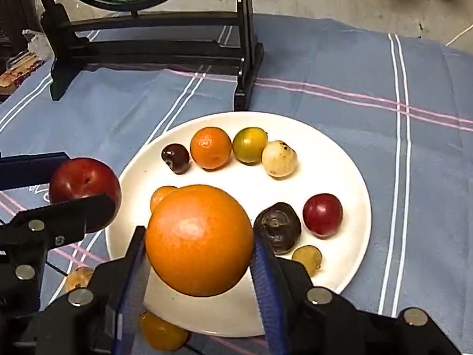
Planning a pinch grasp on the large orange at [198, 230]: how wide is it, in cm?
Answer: Roughly 3.5 centimeters
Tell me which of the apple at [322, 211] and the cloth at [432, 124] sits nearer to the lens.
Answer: The apple
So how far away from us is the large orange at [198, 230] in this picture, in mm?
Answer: Roughly 96 millimeters
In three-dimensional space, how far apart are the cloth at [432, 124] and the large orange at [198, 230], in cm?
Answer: Roughly 38.6 centimeters
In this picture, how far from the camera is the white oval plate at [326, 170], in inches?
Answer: Roughly 12.9 inches
